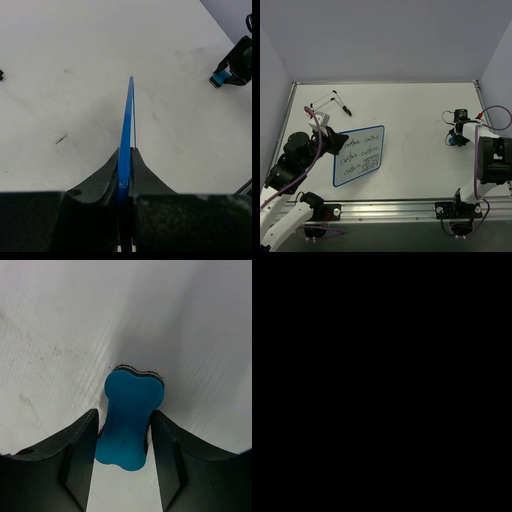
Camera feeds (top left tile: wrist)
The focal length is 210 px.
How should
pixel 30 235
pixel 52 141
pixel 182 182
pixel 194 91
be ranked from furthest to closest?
pixel 194 91, pixel 182 182, pixel 52 141, pixel 30 235

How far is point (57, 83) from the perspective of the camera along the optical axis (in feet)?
1.528

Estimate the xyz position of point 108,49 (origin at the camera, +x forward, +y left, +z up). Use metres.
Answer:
(0.550, 0.045, 0.201)

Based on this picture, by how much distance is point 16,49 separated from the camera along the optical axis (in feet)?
1.545

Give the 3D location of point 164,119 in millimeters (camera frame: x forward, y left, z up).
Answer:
(510, -96, 16)

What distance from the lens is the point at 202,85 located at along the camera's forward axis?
60.1 centimetres

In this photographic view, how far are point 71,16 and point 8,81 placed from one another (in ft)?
0.836

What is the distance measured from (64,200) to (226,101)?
2.140ft

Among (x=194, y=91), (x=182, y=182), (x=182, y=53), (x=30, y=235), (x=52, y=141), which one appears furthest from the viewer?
(x=182, y=53)

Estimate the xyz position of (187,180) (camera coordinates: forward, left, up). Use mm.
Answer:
(461, -138, -123)

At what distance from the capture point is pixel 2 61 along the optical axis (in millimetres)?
450

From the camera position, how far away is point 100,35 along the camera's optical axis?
1.845ft

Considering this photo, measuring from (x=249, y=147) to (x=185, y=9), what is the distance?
526mm

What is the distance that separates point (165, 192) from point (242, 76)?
1.846 ft

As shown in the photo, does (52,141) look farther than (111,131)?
No

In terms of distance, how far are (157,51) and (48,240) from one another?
24.58 inches

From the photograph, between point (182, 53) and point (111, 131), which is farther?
point (182, 53)

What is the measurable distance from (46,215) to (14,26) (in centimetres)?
57.8

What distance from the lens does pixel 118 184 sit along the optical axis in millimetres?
90

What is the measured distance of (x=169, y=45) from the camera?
2.060 ft

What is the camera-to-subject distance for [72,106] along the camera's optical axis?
1.491ft

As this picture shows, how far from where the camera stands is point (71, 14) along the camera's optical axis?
0.561 m
